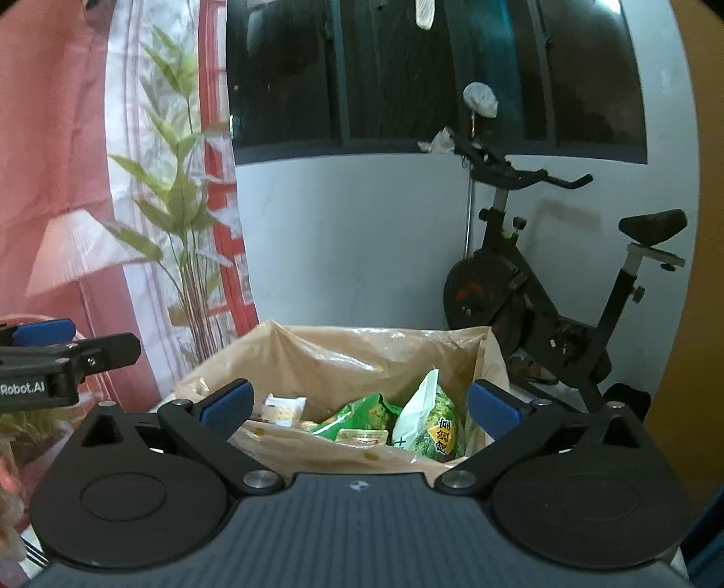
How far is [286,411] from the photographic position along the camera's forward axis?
0.394m

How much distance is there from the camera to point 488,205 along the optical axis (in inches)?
61.29

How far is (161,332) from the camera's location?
0.656m

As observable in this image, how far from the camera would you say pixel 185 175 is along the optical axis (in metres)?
0.668

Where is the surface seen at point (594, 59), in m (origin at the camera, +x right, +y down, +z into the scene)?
(0.967, -0.988, 0.856)

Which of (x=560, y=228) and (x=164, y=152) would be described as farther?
(x=560, y=228)

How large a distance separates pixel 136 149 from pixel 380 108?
1.200 m

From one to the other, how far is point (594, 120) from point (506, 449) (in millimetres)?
1514

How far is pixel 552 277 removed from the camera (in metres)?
1.289

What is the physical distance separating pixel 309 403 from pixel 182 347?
0.438 metres

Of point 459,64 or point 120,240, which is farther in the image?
point 459,64

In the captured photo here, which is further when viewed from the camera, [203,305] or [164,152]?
[203,305]

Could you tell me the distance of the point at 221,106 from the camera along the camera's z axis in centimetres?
72.4

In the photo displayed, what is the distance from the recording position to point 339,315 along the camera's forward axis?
4.705ft

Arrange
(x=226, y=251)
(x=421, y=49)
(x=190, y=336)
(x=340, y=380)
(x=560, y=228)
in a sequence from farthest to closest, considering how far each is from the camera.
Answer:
(x=421, y=49) → (x=560, y=228) → (x=226, y=251) → (x=190, y=336) → (x=340, y=380)

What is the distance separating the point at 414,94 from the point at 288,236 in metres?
0.994

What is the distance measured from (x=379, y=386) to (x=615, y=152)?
127.1 cm

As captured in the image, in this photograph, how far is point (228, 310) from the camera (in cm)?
85.0

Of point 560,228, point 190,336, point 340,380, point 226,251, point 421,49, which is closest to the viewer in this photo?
point 340,380

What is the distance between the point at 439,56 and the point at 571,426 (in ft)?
6.426

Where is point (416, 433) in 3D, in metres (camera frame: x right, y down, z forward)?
(0.055, 0.128, 0.305)

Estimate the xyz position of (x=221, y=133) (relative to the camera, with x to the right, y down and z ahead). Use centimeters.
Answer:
(-35.7, -43.5, 75.0)

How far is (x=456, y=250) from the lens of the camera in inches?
64.55
